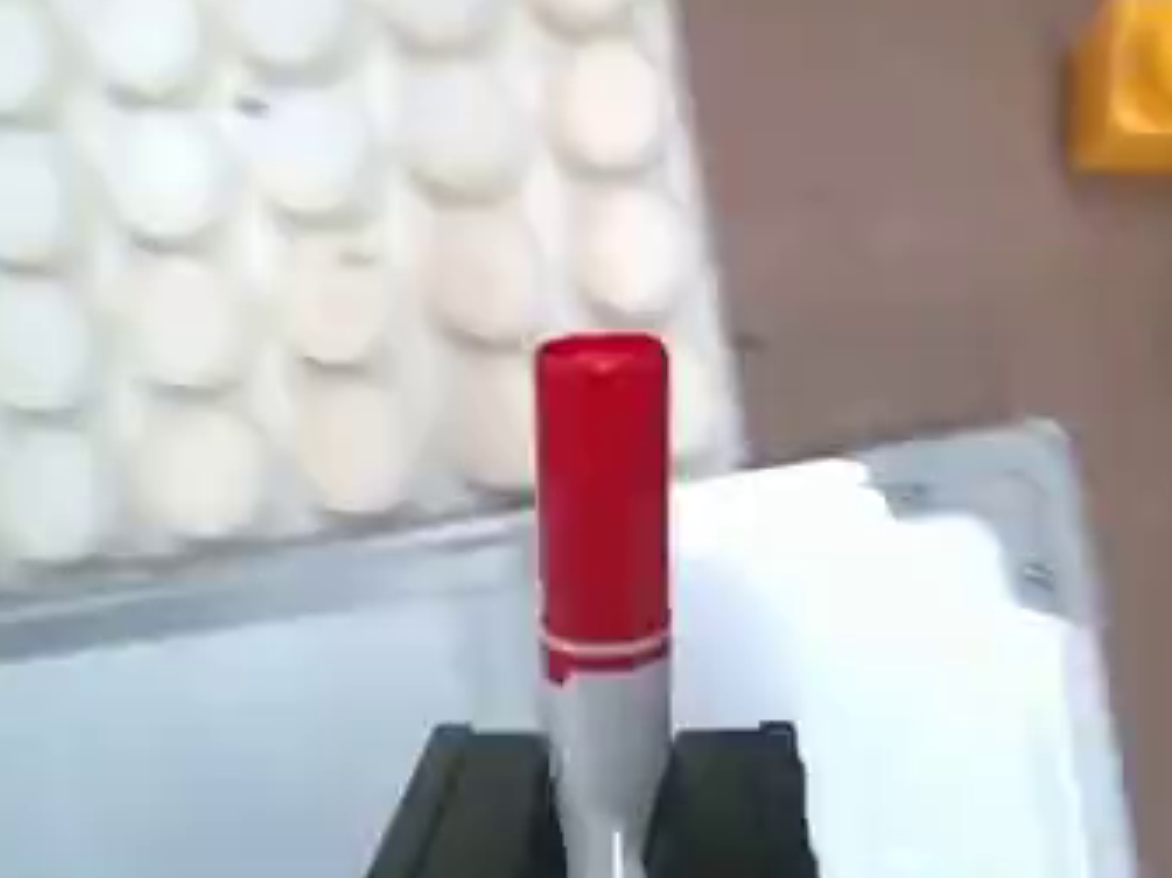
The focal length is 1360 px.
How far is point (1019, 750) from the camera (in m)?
0.285
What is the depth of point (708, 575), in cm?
28.5
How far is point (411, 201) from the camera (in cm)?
28.6
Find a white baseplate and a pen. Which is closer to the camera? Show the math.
White baseplate: at (124, 197), depth ≈ 27.8 cm
Pen: at (599, 383), depth ≈ 12.1 cm
Compare the depths: 12.1 < 27.8
Answer: pen
